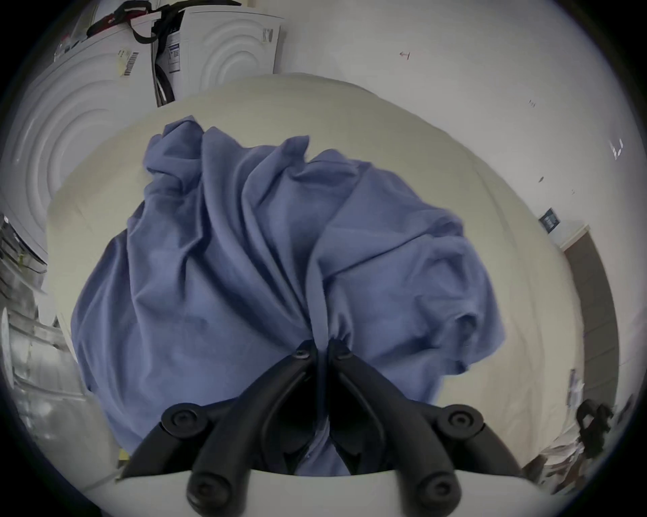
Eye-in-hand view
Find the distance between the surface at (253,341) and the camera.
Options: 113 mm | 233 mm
113 mm
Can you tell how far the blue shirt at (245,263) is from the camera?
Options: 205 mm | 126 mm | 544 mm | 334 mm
126 mm
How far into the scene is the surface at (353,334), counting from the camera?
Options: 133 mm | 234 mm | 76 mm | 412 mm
133 mm
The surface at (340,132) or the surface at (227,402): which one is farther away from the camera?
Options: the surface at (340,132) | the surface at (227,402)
the surface at (340,132)
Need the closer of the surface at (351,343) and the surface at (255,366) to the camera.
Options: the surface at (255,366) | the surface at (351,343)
the surface at (255,366)
